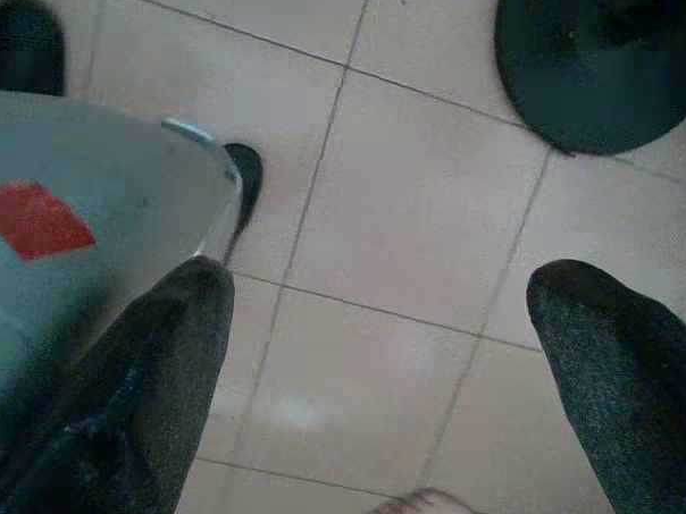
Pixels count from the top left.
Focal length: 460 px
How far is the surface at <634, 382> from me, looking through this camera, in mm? 68 mm
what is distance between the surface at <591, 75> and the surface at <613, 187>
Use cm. 15.4 cm
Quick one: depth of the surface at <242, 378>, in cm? 68.1 cm
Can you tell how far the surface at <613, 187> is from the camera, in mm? 620 mm
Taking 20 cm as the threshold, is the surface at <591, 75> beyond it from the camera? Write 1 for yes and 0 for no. 1
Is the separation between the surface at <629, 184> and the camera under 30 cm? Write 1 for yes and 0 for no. 0
